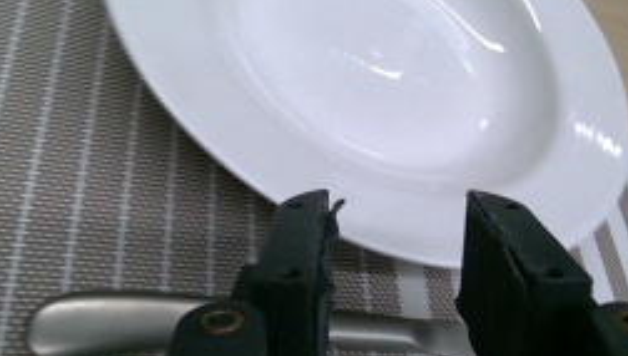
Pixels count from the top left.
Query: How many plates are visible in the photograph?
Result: One plate
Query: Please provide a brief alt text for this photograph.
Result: Gripper above tableware on a striped placemat
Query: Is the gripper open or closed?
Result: The gripper is open, with a clear gap between its two fingers.
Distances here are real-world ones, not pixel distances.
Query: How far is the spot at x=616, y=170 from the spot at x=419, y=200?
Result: 0.088 metres
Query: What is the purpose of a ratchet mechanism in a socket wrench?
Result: It allows the handle to swing back without turning the fastener, so the tool need not be removed and repositioned after each stroke.
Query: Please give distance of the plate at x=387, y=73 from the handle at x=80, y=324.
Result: 0.148 metres
